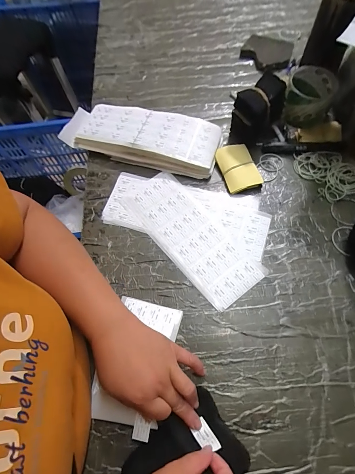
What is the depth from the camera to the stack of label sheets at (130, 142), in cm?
51.1
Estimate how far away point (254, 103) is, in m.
0.44
